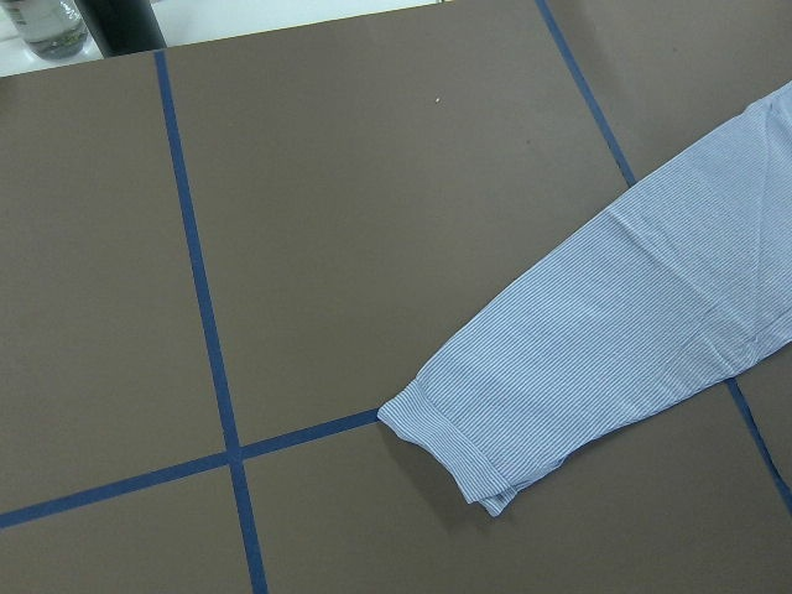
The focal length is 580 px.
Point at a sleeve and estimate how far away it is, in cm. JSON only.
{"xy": [663, 300], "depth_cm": 49.9}
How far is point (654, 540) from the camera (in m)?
0.427
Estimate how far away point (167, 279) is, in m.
0.475
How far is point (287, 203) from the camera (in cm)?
50.9
